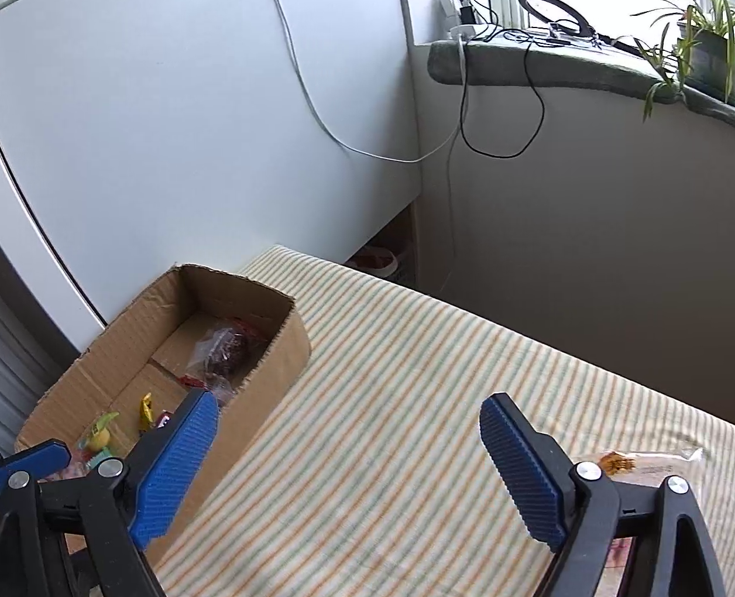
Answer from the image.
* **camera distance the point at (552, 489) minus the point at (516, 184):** -49.9 centimeters.
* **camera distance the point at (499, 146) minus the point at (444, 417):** 29.7 centimeters.
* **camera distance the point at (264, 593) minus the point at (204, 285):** -16.4 centimeters.
